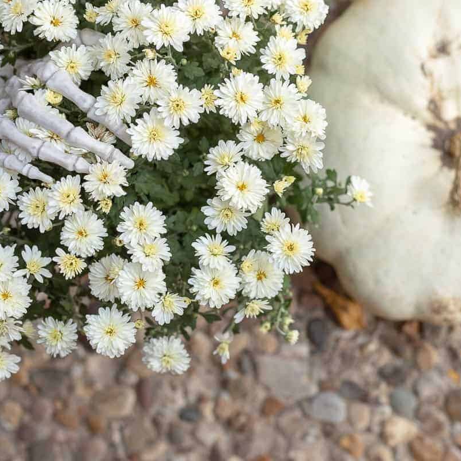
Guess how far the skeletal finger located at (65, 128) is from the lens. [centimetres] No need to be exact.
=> 75
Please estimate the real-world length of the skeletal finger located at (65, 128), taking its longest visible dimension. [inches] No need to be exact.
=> 4
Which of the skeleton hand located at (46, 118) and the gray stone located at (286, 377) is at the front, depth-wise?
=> skeleton hand
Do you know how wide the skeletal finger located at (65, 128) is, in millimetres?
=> 12
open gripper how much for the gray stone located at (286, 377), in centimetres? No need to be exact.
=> 4
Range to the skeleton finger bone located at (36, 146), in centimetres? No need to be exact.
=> 75
